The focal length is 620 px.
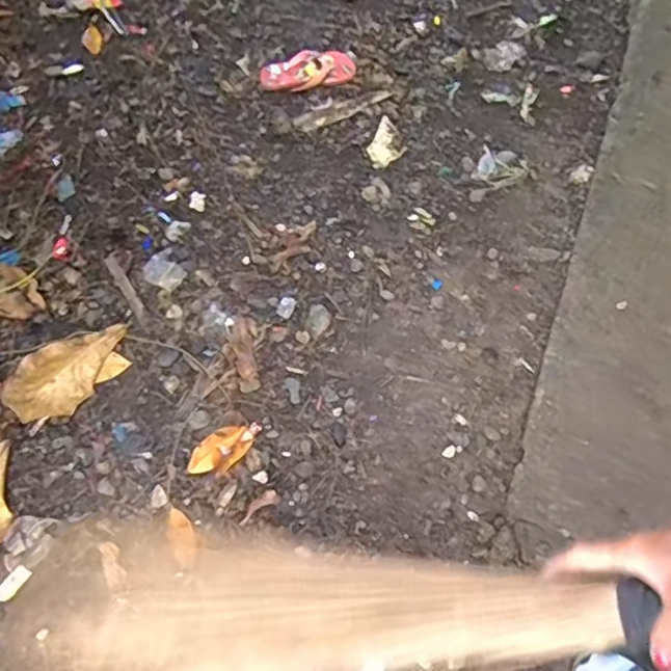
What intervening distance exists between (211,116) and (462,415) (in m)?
0.86

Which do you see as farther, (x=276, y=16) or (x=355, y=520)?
(x=276, y=16)

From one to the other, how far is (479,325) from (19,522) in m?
0.91

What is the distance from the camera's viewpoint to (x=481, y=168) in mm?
1308

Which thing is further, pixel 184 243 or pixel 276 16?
pixel 276 16

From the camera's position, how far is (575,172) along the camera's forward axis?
1281 millimetres

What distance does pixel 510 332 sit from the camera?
3.862ft

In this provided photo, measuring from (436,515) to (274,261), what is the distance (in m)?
0.58

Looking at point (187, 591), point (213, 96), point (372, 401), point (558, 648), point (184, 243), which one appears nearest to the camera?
point (558, 648)

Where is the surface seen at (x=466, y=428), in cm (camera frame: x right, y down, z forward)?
(23.7, 16.7, 111.5)

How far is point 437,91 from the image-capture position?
1.38m

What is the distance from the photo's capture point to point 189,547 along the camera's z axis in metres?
1.08

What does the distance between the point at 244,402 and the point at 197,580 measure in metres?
0.32

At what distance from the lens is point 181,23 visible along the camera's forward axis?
4.827ft

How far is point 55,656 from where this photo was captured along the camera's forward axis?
1.03m

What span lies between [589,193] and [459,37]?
1.625 feet

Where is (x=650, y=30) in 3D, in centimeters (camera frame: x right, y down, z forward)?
(69.3, -67.0, 136.1)

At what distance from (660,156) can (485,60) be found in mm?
440

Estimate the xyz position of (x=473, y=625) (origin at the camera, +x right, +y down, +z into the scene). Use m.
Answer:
(0.103, 0.218, 0.465)

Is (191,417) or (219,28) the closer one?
(191,417)

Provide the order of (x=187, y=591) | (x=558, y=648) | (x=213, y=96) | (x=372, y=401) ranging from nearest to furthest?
(x=558, y=648) < (x=187, y=591) < (x=372, y=401) < (x=213, y=96)

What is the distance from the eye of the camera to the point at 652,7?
1375 mm

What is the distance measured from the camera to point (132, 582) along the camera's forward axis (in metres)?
1.06
